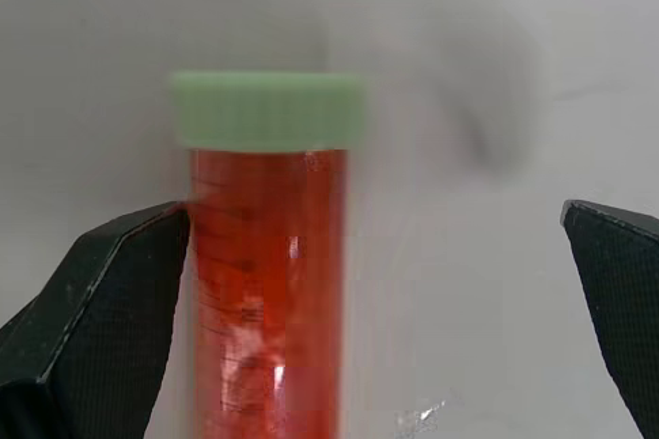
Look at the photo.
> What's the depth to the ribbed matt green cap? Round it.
9 cm
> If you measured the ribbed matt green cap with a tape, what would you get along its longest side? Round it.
4 cm
